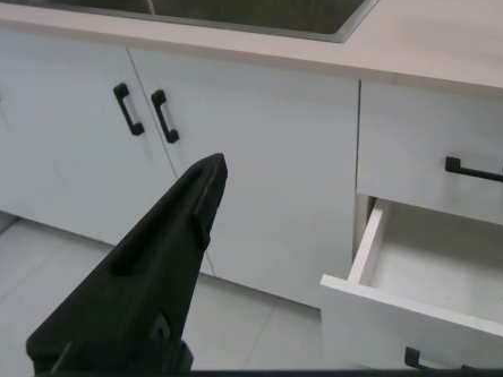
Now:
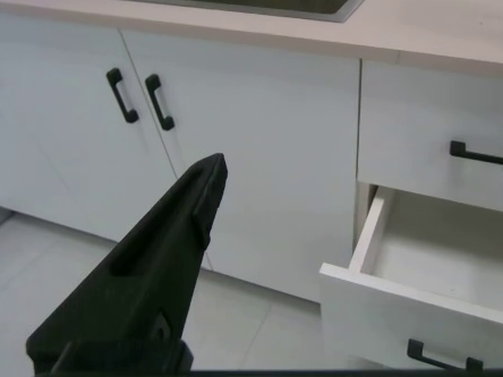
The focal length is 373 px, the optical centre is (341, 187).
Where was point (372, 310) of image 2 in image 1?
[370, 320]
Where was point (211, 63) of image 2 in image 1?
[215, 81]
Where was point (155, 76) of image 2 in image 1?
[161, 92]
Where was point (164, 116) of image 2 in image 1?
[169, 129]
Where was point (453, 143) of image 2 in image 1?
[449, 159]
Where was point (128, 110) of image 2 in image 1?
[134, 123]
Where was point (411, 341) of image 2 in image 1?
[408, 349]
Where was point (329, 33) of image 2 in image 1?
[329, 54]
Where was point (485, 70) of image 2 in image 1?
[478, 93]
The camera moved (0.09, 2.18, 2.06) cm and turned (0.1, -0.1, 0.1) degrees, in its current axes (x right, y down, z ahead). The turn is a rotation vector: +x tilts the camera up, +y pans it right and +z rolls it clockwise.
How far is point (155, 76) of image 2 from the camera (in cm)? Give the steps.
In image 1: (161, 92)
Lens distortion: small
With the camera's turn undone = (161, 92) rotated by (-0.1, 0.1, -0.1) degrees = (162, 93)
Parallax in y = 93 - 76 = 17 px
Pixels from centre = 93 - 187 = -94 px
Depth = (focal length * move down - pixels from centre * move ahead) / parallax = (373 * 2.18 - (-94) * 2.06) / 17 = (813.14 - (-193.64)) / 17 = 1006.78 / 17 = 59.2 cm
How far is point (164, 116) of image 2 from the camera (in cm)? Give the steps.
In image 1: (169, 129)
Lens distortion: small
With the camera's turn undone = (169, 129) rotated by (-0.1, 0.1, -0.1) degrees = (170, 130)
Parallax in y = 130 - 116 = 14 px
Pixels from centre = 130 - 187 = -57 px
Depth = (focal length * move down - pixels from centre * move ahead) / parallax = (373 * 2.18 - (-57) * 2.06) / 14 = (813.14 - (-117.42)) / 14 = 930.56 / 14 = 66.5 cm
